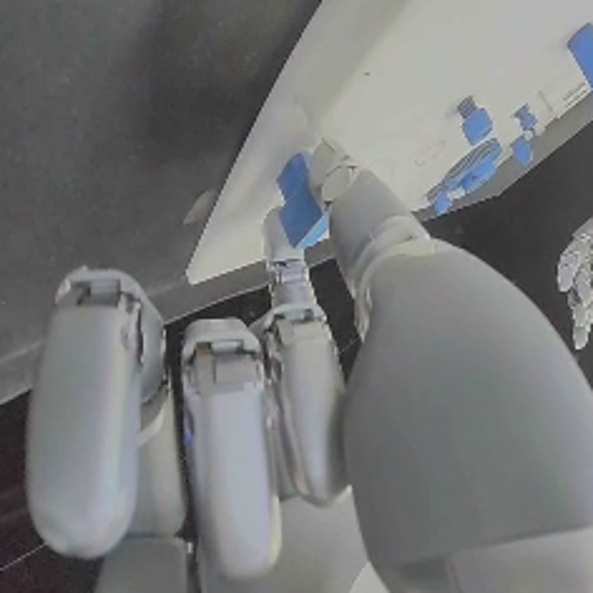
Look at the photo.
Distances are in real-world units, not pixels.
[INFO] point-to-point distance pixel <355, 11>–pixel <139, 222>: 9.8 cm.
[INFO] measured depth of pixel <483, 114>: 11.7 cm.
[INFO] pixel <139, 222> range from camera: 12.7 cm.
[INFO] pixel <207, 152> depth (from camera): 11.4 cm.
